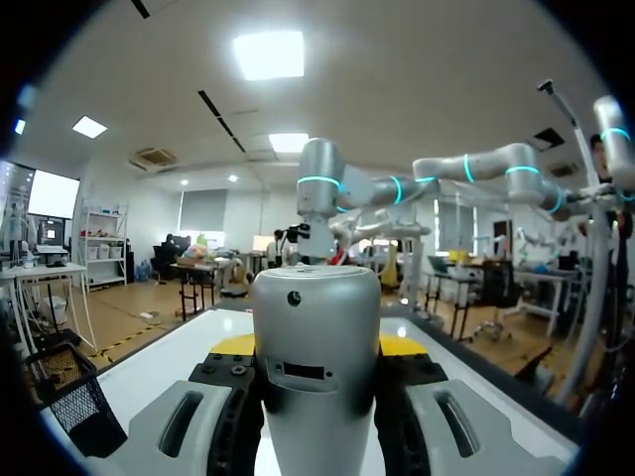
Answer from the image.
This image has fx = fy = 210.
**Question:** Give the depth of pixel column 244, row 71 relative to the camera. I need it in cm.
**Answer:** 138 cm

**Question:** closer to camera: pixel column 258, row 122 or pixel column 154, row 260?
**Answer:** pixel column 258, row 122

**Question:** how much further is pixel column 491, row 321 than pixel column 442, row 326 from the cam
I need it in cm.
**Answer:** 34 cm

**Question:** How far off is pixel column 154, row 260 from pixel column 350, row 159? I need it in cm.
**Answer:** 498 cm

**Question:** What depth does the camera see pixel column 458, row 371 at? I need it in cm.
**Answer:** 26 cm

